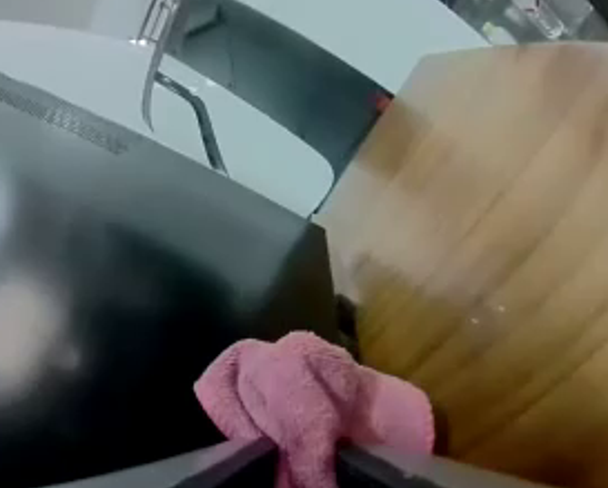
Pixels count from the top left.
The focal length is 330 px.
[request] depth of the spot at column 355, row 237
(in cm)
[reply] 33.0 cm
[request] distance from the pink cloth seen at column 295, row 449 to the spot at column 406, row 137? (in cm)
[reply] 30.8 cm
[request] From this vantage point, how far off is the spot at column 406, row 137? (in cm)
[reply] 32.7 cm
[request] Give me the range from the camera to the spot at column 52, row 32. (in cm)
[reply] 245.8 cm
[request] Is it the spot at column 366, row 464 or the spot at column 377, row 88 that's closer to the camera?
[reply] The spot at column 366, row 464
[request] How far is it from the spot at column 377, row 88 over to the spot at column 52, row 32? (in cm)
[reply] 323.7 cm
